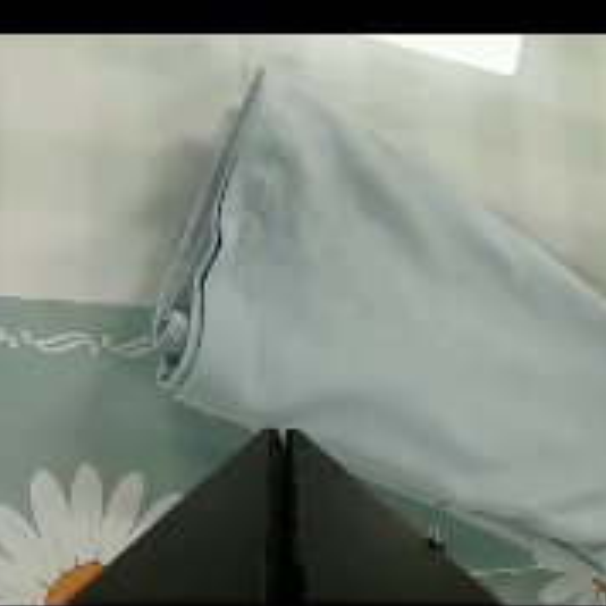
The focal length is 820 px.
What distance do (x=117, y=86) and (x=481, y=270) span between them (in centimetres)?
23.0

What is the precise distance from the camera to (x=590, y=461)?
1.623 ft

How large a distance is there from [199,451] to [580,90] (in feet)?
1.21

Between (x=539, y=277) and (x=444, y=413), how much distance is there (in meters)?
0.12

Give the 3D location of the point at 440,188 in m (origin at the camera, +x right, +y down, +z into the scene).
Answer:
(0.080, -0.067, 0.481)

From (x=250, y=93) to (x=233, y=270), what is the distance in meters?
0.10

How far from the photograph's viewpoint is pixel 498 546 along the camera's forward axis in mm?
447

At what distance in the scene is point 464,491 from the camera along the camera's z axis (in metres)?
0.44

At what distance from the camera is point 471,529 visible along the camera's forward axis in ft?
1.45

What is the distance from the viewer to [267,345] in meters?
0.40

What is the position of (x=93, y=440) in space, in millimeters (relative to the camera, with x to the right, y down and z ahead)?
(-91, 60, 351)

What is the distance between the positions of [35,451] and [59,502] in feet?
0.08

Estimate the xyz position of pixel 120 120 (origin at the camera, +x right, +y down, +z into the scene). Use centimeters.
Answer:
(-8.6, -8.6, 39.0)

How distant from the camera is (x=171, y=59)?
410 millimetres

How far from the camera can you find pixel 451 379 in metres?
0.46

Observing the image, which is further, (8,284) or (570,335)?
(570,335)

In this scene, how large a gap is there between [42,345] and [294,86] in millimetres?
197

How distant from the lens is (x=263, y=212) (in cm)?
41.8

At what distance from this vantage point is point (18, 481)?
33.3 centimetres
